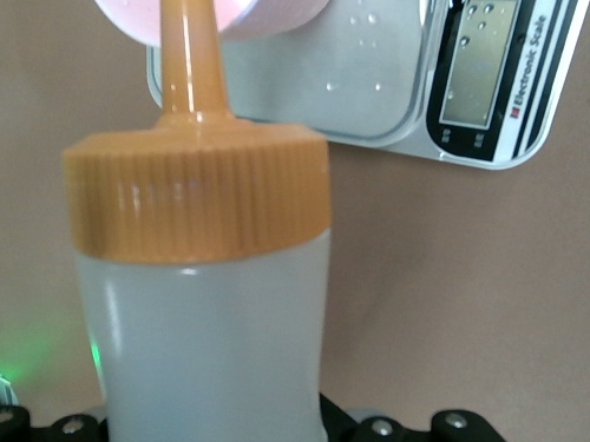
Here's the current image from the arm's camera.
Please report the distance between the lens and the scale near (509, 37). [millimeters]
191 millimeters

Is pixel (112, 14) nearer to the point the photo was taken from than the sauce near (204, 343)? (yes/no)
no

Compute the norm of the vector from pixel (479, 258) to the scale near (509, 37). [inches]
4.4 inches

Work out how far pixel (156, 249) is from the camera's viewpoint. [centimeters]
7.0 centimeters

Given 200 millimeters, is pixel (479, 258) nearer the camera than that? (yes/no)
no

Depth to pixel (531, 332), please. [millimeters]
250 millimeters

